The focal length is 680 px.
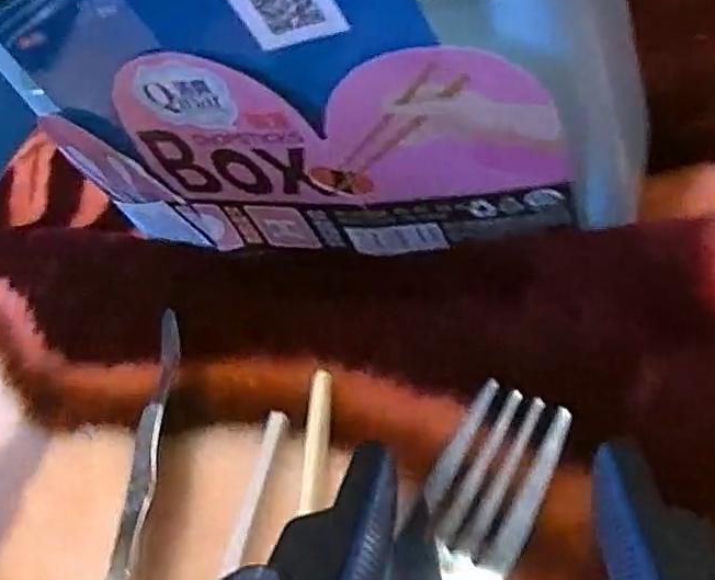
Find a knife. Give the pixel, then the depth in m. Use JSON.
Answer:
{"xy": [147, 482], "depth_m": 0.162}

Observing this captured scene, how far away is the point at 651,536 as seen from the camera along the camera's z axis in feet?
0.273

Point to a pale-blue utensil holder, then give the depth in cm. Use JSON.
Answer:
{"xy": [575, 55], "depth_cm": 12.3}

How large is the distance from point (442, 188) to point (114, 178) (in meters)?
0.113

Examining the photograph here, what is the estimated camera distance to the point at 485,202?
6.08 inches

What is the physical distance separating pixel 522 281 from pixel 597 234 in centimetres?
2.1

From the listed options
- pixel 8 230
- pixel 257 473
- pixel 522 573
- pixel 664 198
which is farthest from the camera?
pixel 8 230

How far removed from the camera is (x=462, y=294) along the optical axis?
0.159m

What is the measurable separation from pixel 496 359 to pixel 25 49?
0.145 metres

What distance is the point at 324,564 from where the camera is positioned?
0.087 meters

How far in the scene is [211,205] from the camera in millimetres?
192

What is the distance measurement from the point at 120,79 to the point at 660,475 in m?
0.147

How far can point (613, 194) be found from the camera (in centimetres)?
15.3

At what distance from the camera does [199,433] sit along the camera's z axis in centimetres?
16.8

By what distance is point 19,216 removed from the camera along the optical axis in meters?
0.353

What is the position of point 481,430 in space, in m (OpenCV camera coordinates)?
(0.025, 0.028, 0.132)

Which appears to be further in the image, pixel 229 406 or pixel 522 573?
pixel 229 406

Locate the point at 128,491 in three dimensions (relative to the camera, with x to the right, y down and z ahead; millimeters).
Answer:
(-61, 51, 163)

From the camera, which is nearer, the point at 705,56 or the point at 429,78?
the point at 429,78
